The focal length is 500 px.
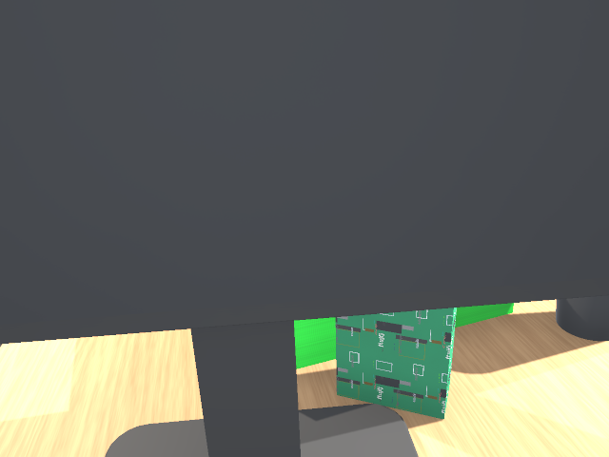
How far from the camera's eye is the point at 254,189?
229 mm

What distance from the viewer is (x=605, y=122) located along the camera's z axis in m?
0.23

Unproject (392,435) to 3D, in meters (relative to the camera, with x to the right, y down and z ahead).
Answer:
(0.064, 0.150, 0.361)

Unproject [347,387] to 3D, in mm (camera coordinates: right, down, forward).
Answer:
(36, 131, 409)

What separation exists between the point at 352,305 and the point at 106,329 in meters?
0.12

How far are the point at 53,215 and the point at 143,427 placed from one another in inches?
8.60

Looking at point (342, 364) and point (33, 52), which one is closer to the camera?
point (33, 52)

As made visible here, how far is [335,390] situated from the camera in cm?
42.2

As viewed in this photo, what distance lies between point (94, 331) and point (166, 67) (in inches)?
5.30

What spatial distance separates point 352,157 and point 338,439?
0.744ft

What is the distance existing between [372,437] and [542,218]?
0.20m

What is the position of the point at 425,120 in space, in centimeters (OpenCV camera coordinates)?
(5.5, -4.9, 22.4)

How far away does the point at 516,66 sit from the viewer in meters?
0.22

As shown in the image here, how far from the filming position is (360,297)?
10.05 inches

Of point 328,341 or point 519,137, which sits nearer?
point 519,137

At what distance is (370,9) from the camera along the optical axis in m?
0.20

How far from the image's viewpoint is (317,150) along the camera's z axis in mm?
225

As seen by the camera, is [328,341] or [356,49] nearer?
[356,49]

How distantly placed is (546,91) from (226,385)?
221mm

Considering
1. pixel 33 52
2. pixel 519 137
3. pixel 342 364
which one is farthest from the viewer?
pixel 342 364

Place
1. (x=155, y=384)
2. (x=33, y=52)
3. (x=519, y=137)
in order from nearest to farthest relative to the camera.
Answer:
(x=33, y=52), (x=519, y=137), (x=155, y=384)

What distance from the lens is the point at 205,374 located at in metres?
0.28

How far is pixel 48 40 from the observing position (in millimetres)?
198
